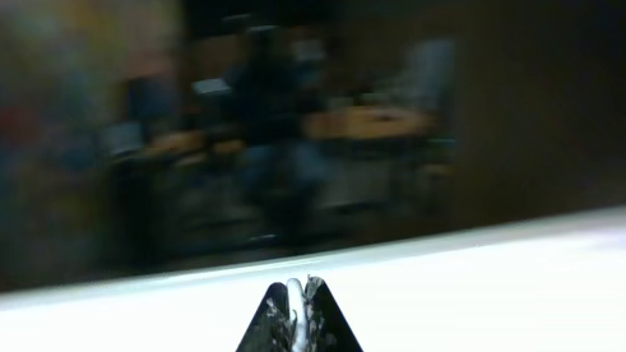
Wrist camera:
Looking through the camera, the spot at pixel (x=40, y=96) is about 60.9 cm away.
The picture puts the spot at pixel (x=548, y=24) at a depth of 63.7 cm.
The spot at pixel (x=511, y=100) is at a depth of 65.8 cm.
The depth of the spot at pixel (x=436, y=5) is 61.7 cm.
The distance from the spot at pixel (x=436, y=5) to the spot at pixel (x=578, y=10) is 21.5 cm.
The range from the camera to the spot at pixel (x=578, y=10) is 63.6 cm.
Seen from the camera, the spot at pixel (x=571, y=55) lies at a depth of 64.9 cm.
